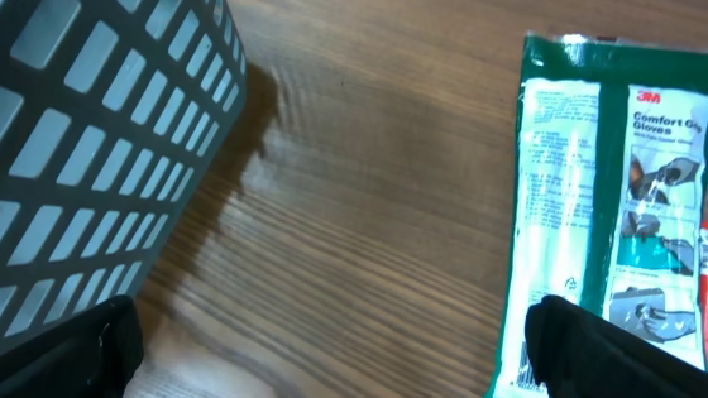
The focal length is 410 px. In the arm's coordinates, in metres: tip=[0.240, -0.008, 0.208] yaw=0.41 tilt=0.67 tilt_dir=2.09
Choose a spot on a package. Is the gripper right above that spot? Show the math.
Package: at (618, 100)
Going straight down, the gripper lands at: (361, 279)
Gap right in the image ≈ 0.191 m
Gap up in the image ≈ 0.131 m
Image right, in the arm's axes = (cos(yaw), sin(yaw)) = (cos(0.41), sin(0.41)) = (0.917, 0.399)
Image up, in the arm's axes = (-sin(yaw), cos(yaw)) = (-0.399, 0.917)
Move = gap right × image right + gap up × image up = 0.191 × (0.917, 0.399) + 0.131 × (-0.399, 0.917) = (0.123, 0.196) m
Goal = tip + move = (0.240, -0.008) + (0.123, 0.196) = (0.363, 0.188) m
Length of the move = √(0.123² + 0.196²) = 0.231 m
Lined up (within 0.02 m)? 0.231 ≥ 0.02, so no
